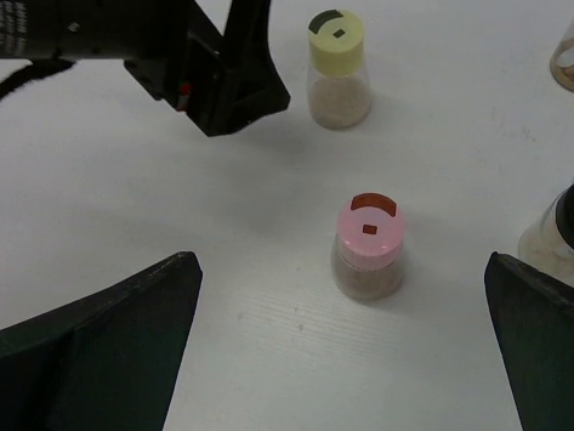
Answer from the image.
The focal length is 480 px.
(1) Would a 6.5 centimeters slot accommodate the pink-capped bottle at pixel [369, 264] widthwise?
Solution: Yes.
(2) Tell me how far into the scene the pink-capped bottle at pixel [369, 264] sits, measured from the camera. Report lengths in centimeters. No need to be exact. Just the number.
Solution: 32
